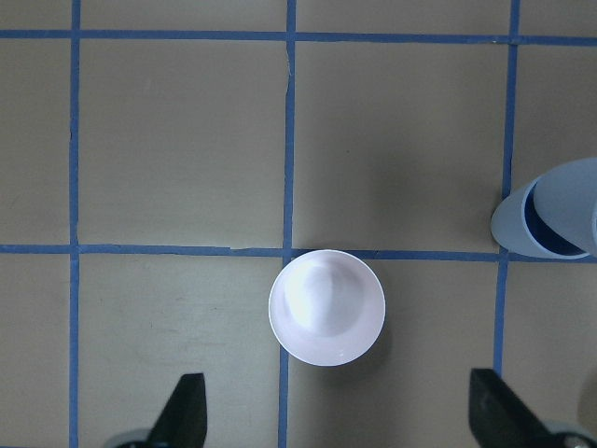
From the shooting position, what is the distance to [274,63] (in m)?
0.47

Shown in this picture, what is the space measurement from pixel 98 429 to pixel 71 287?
0.17m

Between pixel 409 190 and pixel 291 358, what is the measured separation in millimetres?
231

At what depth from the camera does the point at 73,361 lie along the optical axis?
50.0cm

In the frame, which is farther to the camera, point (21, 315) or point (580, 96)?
point (21, 315)

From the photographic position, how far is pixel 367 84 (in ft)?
1.55

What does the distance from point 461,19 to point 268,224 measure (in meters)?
0.30

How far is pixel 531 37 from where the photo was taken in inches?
18.26

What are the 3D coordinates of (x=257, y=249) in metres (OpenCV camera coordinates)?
(-0.054, 0.030, 0.489)

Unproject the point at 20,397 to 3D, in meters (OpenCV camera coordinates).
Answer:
(-0.332, 0.203, 0.506)

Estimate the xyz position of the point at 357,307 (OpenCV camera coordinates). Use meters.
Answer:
(0.056, 0.093, 0.477)

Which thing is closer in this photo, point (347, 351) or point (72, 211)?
point (347, 351)

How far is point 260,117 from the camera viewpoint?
18.79 inches

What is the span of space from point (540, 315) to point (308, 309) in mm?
260

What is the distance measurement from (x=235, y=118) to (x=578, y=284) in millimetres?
423

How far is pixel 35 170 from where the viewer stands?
1.593 feet

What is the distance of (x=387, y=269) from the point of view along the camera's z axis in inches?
19.17

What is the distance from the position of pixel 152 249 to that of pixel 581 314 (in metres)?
0.49

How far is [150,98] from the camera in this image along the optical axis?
478 millimetres

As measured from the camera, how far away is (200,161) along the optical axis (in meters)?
0.48

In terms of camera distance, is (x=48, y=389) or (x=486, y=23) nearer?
(x=486, y=23)
